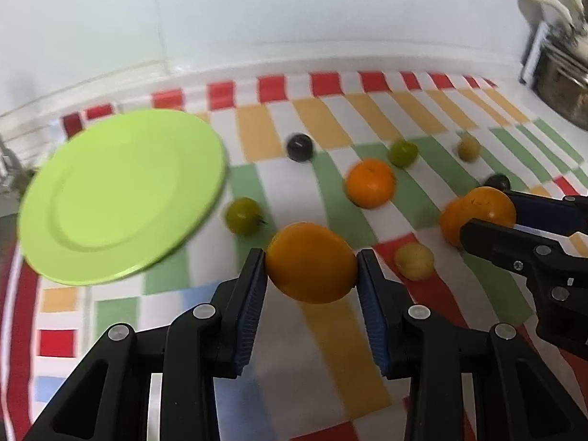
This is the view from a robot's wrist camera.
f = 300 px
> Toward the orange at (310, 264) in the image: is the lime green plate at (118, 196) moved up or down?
Down.
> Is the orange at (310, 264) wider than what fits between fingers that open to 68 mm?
No.
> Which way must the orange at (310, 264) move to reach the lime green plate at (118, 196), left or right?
Left.
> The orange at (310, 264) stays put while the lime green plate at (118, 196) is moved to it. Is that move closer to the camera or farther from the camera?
Closer.
